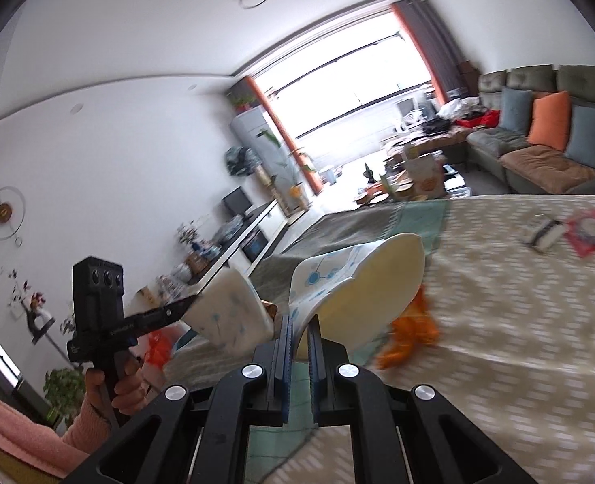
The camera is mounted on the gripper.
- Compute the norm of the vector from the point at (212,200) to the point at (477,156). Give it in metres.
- approx 2.70 metres
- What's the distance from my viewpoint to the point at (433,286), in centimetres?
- Close to 23 centimetres.
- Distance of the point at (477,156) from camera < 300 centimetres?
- yes
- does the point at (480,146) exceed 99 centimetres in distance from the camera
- yes
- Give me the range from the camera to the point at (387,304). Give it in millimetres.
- Maybe 134 millimetres.
